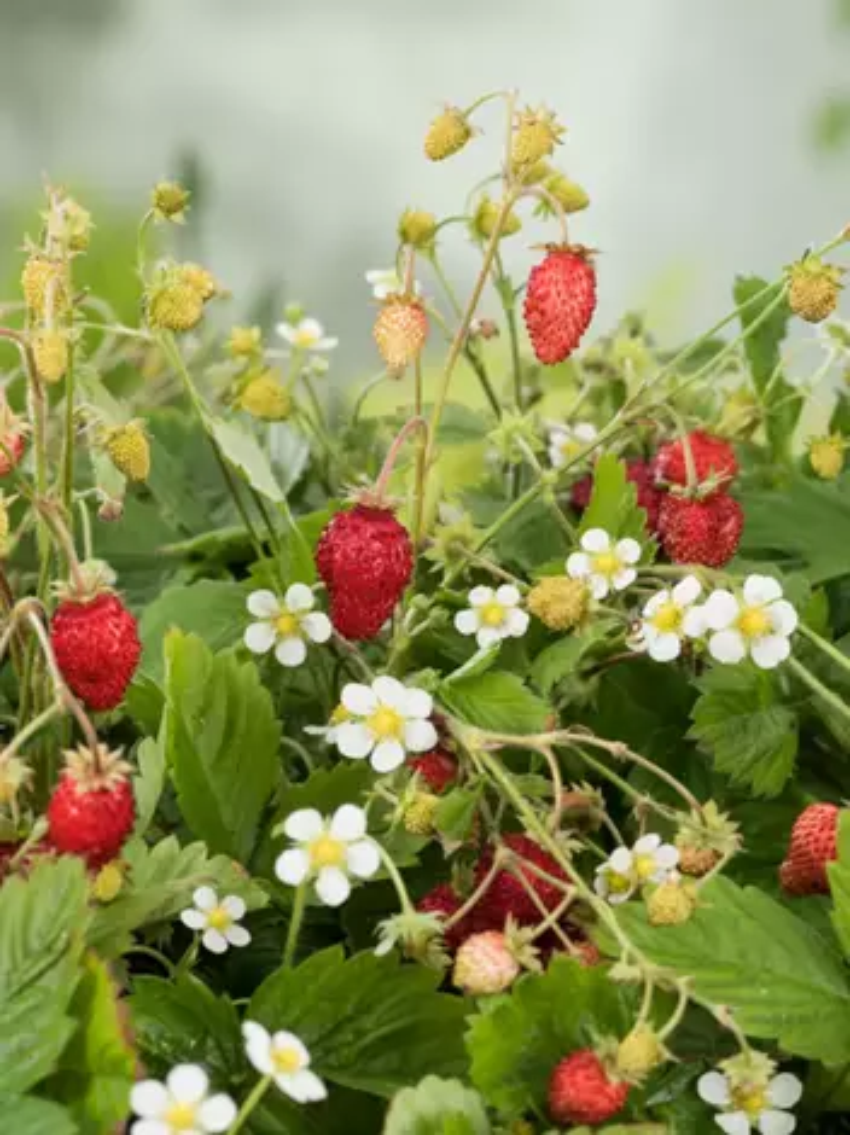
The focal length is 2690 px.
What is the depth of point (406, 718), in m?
0.39
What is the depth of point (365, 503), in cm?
40.3
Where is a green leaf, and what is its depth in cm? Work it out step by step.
Location: (220, 744)
Edges: (199, 638), (240, 860)
Size in the image = √((240 - 199)² + (860 - 638)²) = 226 px
True size ≈ 3.4 cm
Depth = focal length × true size / size in the image = 2690 × 3.4 / 226 = 40.5 cm
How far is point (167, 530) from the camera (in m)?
0.52
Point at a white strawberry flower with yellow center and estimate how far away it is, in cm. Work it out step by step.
Location: (327, 851)
Edges: (276, 865), (373, 841)
Size in the image = √((373 - 276)² + (865 - 841)²) = 100 px
True size ≈ 1.4 cm
Depth = focal length × true size / size in the image = 2690 × 1.4 / 100 = 37.7 cm
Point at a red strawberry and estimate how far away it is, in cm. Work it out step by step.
Location: (363, 568)
Edges: (358, 638), (368, 505)
Size in the image = √((368 - 358)² + (638 - 505)²) = 133 px
True size ≈ 2.0 cm
Depth = focal length × true size / size in the image = 2690 × 2.0 / 133 = 40.5 cm
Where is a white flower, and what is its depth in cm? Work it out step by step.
Location: (385, 723)
Edges: (334, 728), (428, 720)
Size in the image = √((428 - 334)² + (728 - 720)²) = 94 px
True size ≈ 1.4 cm
Depth = focal length × true size / size in the image = 2690 × 1.4 / 94 = 40.1 cm
